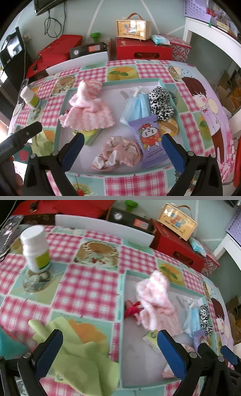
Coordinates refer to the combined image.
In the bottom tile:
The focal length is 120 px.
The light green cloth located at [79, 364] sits 134 millimetres from the camera.
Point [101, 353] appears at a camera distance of 177 millimetres.
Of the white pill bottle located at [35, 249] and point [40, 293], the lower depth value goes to the white pill bottle located at [35, 249].
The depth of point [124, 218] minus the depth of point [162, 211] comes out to -114 millimetres.
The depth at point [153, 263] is 350 millimetres.
